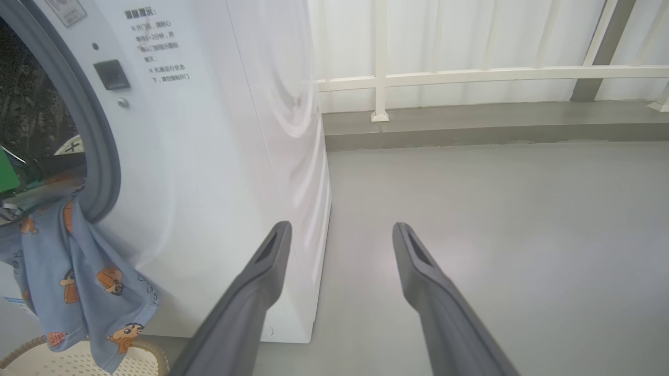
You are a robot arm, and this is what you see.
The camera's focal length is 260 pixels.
Operator: Tell me which of the white railing @ 470,78 and point 105,95 sits nearer to the lens.
Robot: point 105,95
Operator: So which is further, the washing machine @ 219,172 or point 74,292?
Robot: point 74,292
Operator: Now find how far point 69,318 is from the washing machine @ 219,172. Roughly is fine.
Robot: roughly 30 cm
Operator: What distance is point 58,211 from the camera at? Roughly is fine.
Robot: roughly 30 cm
Operator: distance camera point 378,316
Roughly is fine.
Robot: roughly 51 cm
Operator: I want to know how far point 349,339 is from the camera. Roughly is fine.
Robot: roughly 48 cm
Operator: Point 218,318 or point 69,318: which one is farther away from the camera?
Robot: point 69,318
